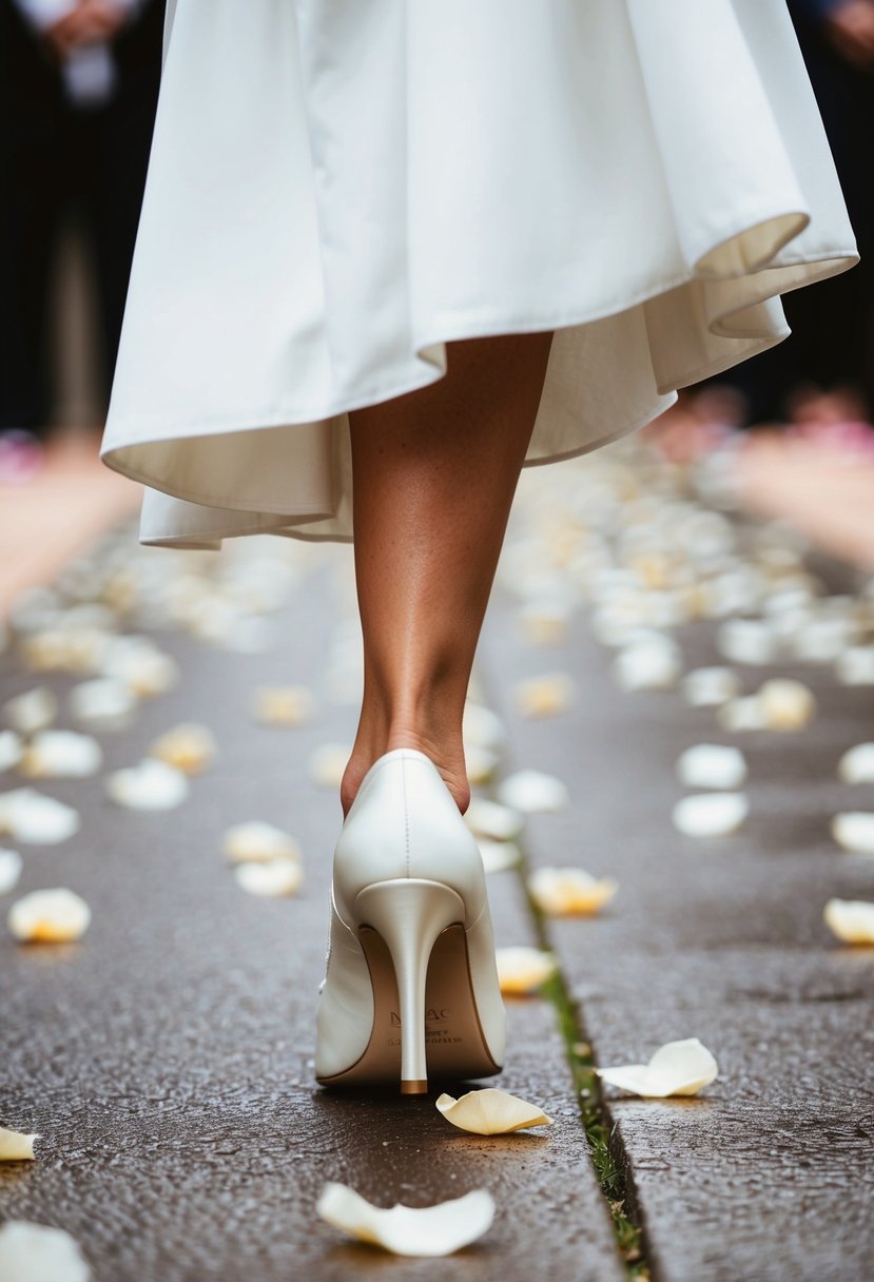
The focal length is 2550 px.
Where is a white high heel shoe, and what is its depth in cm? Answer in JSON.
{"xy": [408, 939], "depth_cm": 105.6}
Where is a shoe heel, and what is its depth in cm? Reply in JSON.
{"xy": [409, 954], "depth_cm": 105.5}
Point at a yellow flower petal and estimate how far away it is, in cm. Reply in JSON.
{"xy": [409, 1221], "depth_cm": 96.9}
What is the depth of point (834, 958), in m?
1.361
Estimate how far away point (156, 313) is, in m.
1.105
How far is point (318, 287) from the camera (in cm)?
110.5
